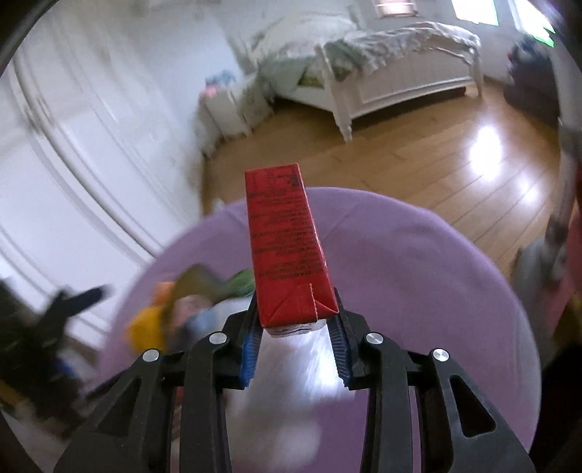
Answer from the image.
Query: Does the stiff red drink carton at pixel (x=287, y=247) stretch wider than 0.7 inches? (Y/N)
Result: Y
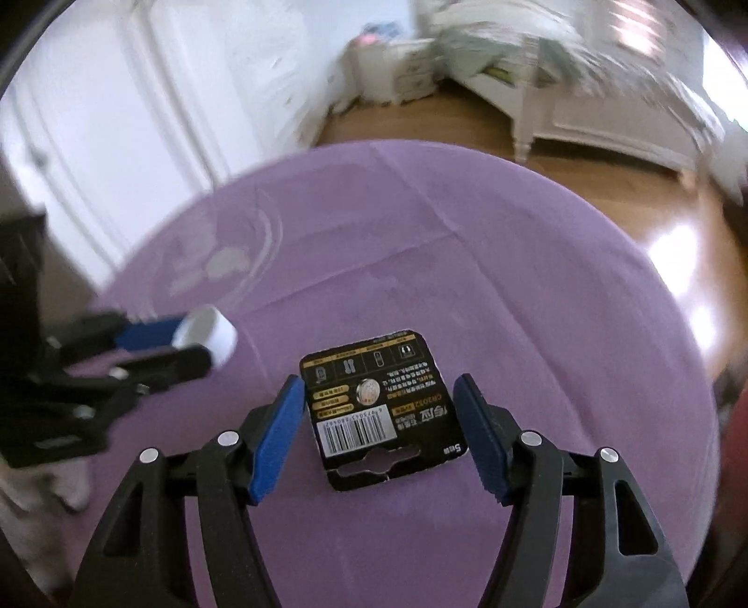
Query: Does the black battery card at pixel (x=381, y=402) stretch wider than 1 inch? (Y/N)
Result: Y
